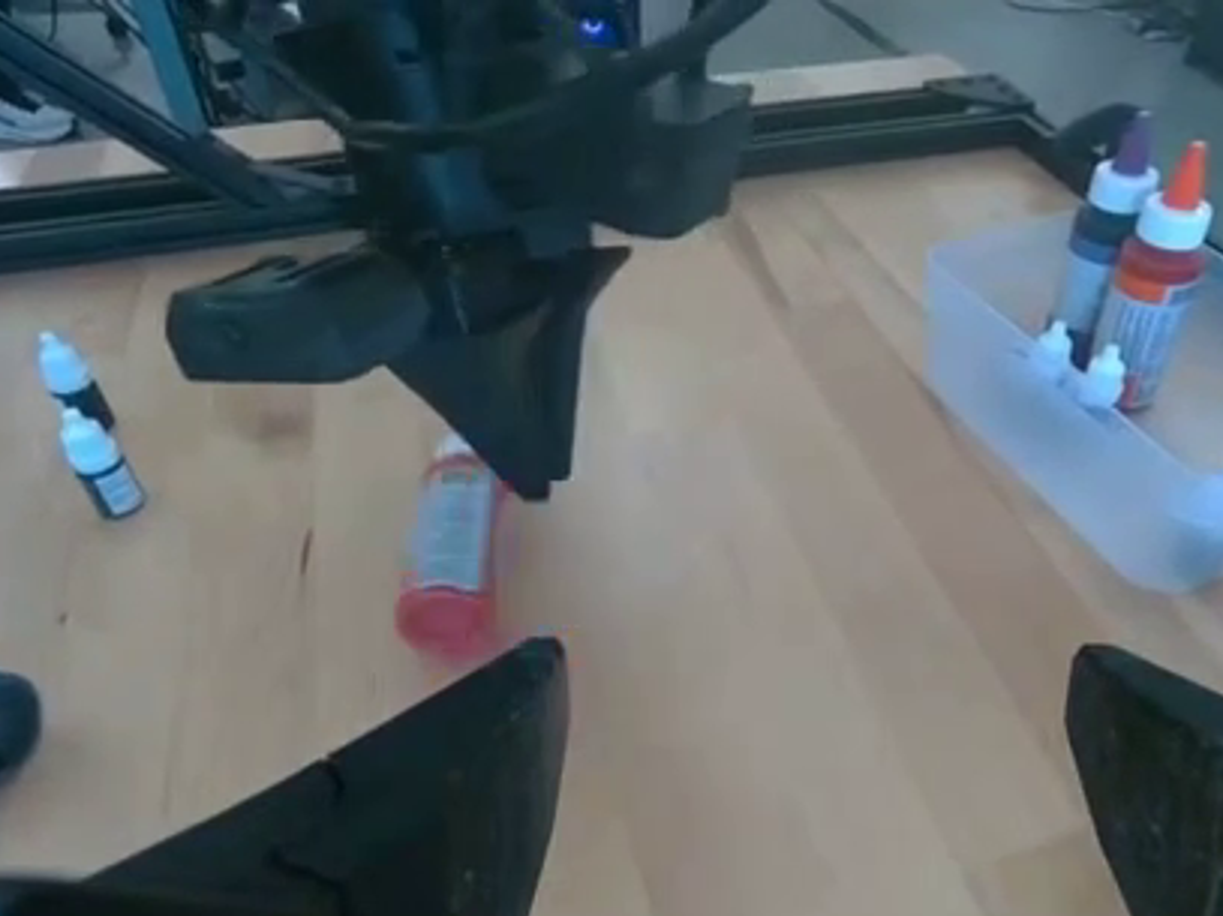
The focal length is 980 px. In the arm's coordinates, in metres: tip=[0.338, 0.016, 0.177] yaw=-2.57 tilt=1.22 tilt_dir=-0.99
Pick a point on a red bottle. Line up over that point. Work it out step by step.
Red bottle: pixel (446, 563)
Going straight down, the gripper lands: below the picture
Error right in the picture ≈ -0.115 m
Error up in the picture ≈ 0.189 m
Picture right, in the arm's axes = (cos(yaw), sin(yaw)) = (cos(-2.57), sin(-2.57)) = (-0.841, -0.541)
Picture up, in the arm's axes = (-sin(yaw), cos(yaw)) = (0.541, -0.841)
Move = error right × picture right + error up × picture up = -0.115 × (-0.841, -0.541) + 0.189 × (0.541, -0.841) = (0.199, -0.097) m
Target = tip + move = (0.338, 0.016) + (0.199, -0.097) = (0.537, -0.081) m
Distance to move = √(0.199² + (-0.097)²) = 0.221 m
Lined up before moving (within 0.02 m)? 0.221 ≥ 0.02, so no
